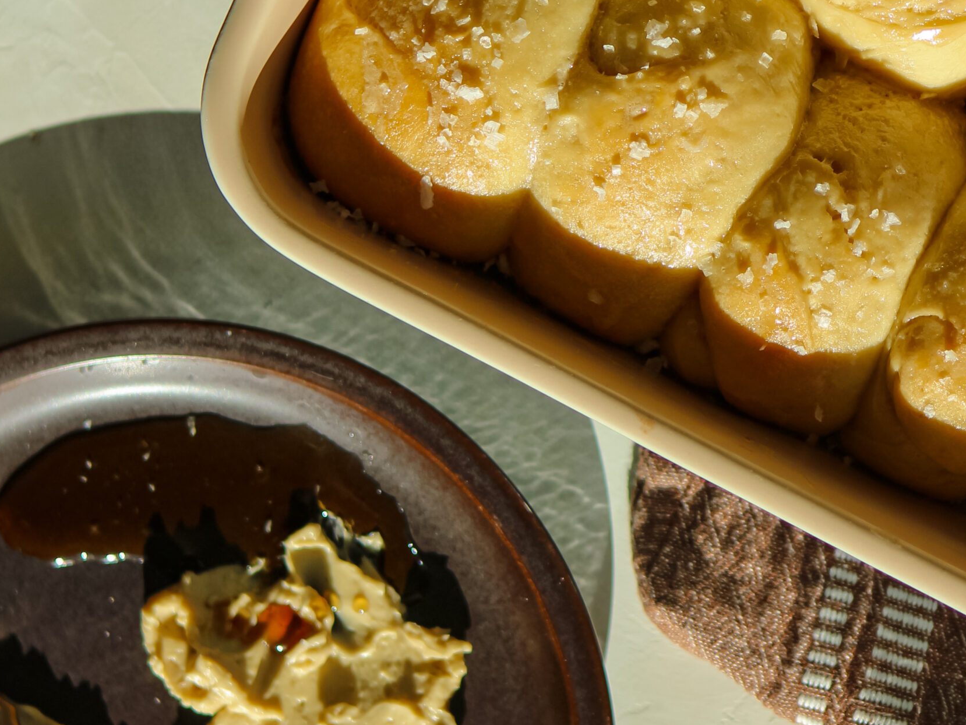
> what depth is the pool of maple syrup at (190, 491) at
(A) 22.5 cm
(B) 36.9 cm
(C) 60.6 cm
B
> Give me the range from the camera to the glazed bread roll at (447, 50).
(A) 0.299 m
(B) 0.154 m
A
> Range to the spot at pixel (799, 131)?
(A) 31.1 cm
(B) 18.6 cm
A
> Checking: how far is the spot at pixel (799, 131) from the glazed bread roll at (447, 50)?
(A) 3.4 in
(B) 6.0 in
A
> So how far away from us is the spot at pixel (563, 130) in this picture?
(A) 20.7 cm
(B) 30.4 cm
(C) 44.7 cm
B
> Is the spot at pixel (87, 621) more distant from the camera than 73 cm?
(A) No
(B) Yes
A
